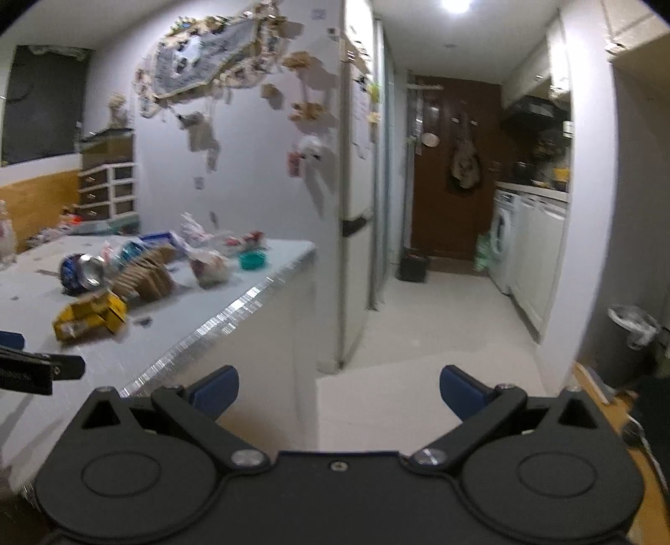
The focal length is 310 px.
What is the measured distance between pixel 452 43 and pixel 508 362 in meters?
2.252

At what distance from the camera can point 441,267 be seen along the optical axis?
9.636 ft

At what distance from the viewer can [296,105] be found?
1.032m

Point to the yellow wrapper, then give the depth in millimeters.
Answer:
(90,315), 280 millimeters

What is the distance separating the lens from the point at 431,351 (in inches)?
63.67

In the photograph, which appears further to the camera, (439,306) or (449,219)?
(449,219)

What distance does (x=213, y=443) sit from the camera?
6.0 centimetres

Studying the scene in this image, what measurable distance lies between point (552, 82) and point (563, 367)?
1559 mm

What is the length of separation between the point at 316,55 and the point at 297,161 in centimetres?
45.0

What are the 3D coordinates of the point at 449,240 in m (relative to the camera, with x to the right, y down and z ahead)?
(1.111, -0.532, 3.072)

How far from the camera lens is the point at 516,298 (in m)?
2.022

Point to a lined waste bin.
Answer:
[632, 330]

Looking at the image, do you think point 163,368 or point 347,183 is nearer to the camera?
point 163,368

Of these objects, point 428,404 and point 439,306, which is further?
point 439,306

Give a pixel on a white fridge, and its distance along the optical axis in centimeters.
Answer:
(356, 209), 129.1 centimeters

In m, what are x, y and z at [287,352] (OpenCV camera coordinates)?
(-0.099, 0.110, 0.556)

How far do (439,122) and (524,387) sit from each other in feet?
8.390

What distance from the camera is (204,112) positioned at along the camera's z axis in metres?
1.134

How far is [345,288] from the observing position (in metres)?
1.318

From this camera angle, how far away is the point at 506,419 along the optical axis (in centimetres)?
7.1
